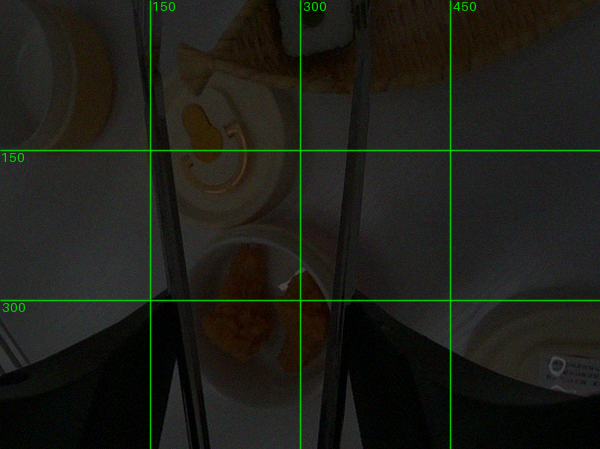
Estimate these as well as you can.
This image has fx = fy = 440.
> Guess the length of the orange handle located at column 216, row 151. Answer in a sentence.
The estimate for the length of the orange handle located at column 216, row 151 is 1.6 inches.
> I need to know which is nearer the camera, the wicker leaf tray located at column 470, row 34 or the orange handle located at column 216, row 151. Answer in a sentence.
In the comparison between the wicker leaf tray located at column 470, row 34 and the orange handle located at column 216, row 151, the closer to the camera is the wicker leaf tray.
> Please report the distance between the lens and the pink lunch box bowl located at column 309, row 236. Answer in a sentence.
Along the camera's viewing axis, the pink lunch box bowl located at column 309, row 236 is 10.3 inches out.
